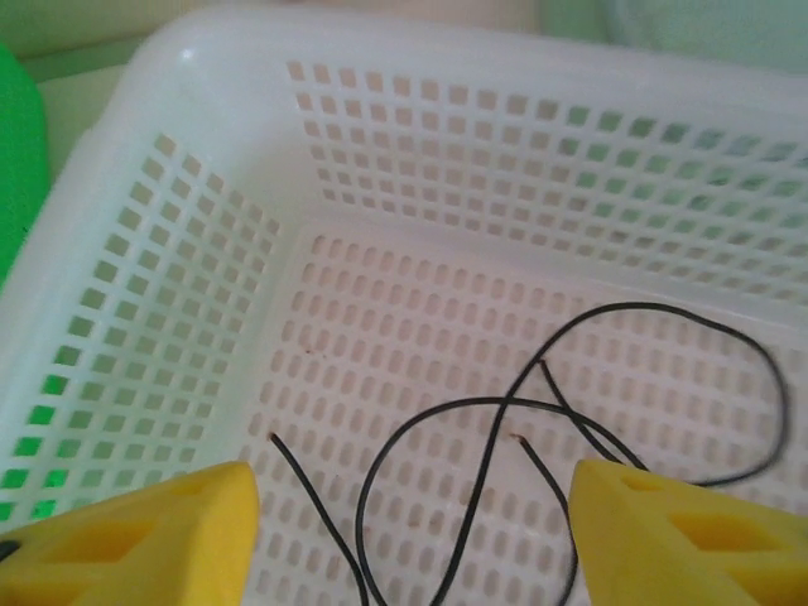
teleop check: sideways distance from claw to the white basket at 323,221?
From here, 45 millimeters to the left.
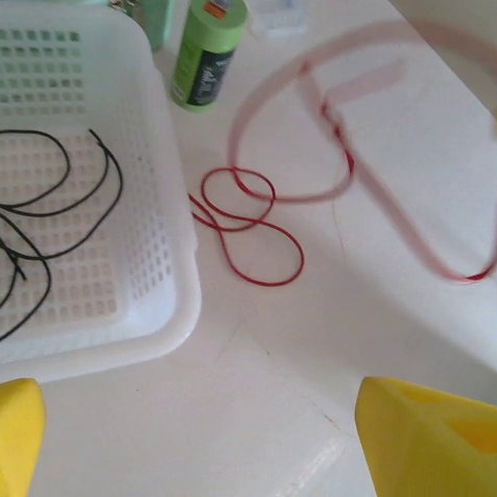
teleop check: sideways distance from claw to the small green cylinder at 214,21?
From here, 14 millimeters to the right.
